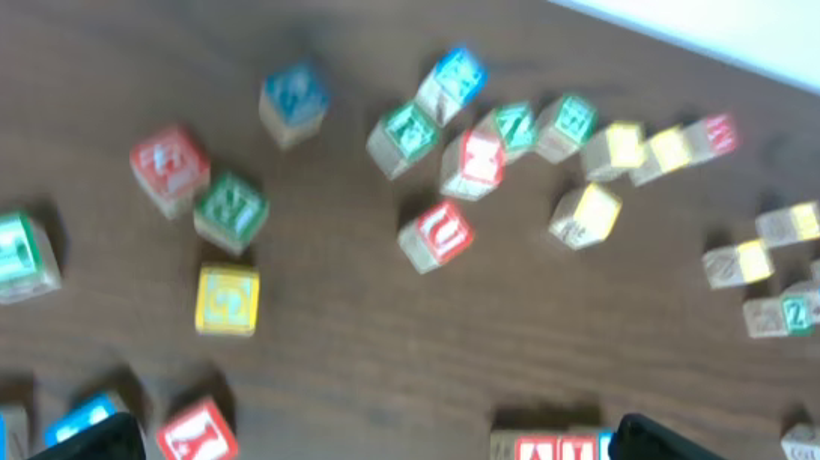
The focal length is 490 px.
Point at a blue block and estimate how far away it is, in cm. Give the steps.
Pixel: (295, 90)
Endpoints: (282, 70), (312, 119)
Apparent span = sqrt((312 - 282)^2 + (119 - 70)^2) = 57 px
Actual span: about 3.3 cm
Distance from the camera = focal length * actual span / apparent span = 490 * 3.3 / 57 = 28.4 cm
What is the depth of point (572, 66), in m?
0.400
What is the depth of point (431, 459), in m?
0.304
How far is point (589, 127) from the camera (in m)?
0.354
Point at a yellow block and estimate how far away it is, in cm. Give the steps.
Pixel: (227, 298)
Endpoints: (225, 332), (229, 268)
Apparent span = sqrt((229 - 225)^2 + (332 - 268)^2) = 64 px
Actual span: about 3.3 cm
Distance from the camera = focal length * actual span / apparent span = 490 * 3.3 / 64 = 25.3 cm
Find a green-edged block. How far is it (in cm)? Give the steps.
Pixel: (230, 211)
Endpoints: (204, 193), (258, 232)
Apparent span = sqrt((258 - 204)^2 + (232 - 193)^2) = 67 px
Actual span: about 3.5 cm
Distance from the camera = focal length * actual span / apparent span = 490 * 3.5 / 67 = 25.6 cm
